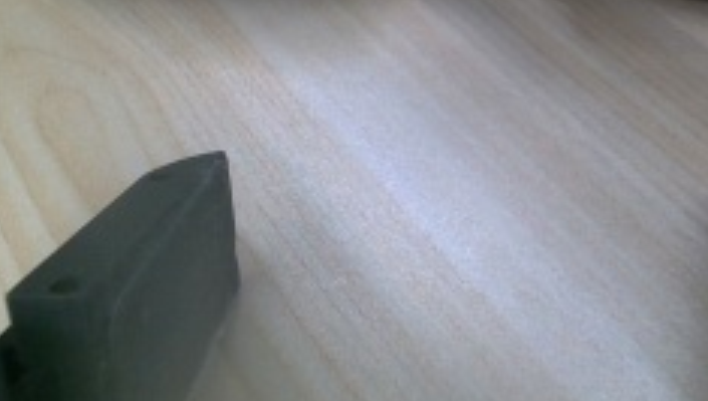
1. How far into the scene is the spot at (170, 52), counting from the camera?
The camera is 12.7 centimeters from the spot at (170, 52).
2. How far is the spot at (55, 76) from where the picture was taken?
The camera is 12.8 centimeters from the spot at (55, 76).
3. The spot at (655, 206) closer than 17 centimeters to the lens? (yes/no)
yes
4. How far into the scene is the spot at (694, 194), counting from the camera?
I'd say 10.1 centimeters.
